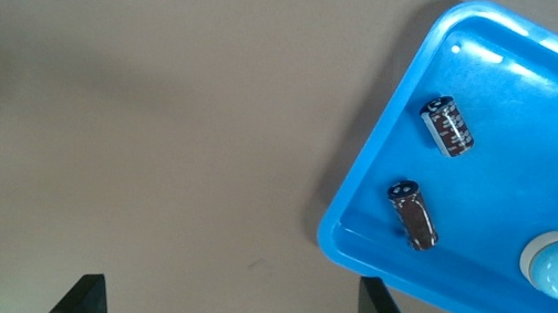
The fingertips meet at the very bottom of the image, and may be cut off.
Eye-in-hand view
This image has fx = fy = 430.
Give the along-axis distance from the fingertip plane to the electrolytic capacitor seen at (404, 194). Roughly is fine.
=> 23 centimeters
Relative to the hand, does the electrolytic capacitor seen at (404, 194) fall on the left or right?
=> Right
